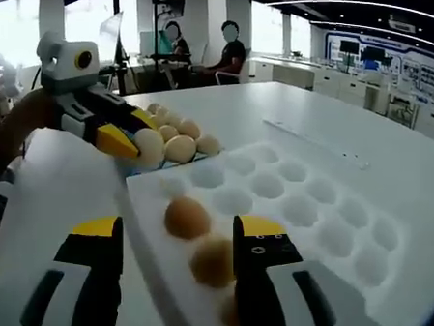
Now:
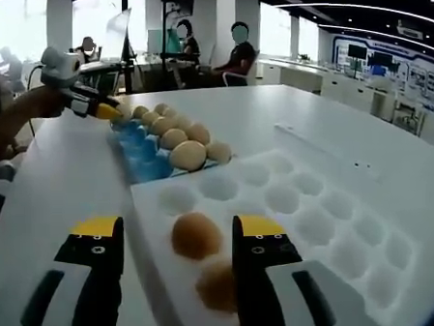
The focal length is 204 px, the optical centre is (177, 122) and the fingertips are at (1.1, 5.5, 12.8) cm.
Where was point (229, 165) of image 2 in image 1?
[218, 157]
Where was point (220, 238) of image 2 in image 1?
[209, 220]
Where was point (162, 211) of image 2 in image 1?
[156, 200]
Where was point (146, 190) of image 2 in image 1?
[141, 182]
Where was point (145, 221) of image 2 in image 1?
[141, 212]
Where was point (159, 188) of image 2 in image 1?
[153, 179]
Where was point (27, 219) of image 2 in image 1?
[30, 215]
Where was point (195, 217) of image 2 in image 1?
[185, 201]
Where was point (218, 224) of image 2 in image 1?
[207, 208]
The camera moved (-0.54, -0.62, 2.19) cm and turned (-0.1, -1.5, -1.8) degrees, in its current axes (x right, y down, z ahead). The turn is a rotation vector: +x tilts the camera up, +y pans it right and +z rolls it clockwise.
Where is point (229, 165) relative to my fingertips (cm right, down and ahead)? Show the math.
Match in image 1: (218, 157)
Lens distortion: small
Corrected for the turn = (218, 157) rotated by (0.1, 1.5, 1.8) degrees = (222, 158)
Shift in x = 222 − 229 = -7 px, too small to triangulate
Depth by eye ≈ 26.0 cm
Right of the camera ≈ 6.9 cm
Down from the camera ≈ 5.7 cm
From the fingertips = (right, down, depth) − fingertips = (6.9, 5.7, 26.0) − (1.1, 5.5, 12.8) = (5.8, 0.2, 13.2) cm
Between the fingers? no
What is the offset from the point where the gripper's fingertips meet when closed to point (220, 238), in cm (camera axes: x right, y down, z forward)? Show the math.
Match in image 1: (209, 220)
Lens distortion: too large to triangulate
Depth by eye ≈ 15.0 cm
Right of the camera ≈ 3.7 cm
Down from the camera ≈ 9.8 cm
From the fingertips = (right, down, depth) − fingertips = (3.7, 9.8, 15.0) − (1.1, 5.5, 12.8) = (2.6, 4.3, 2.2) cm
Between the fingers? no
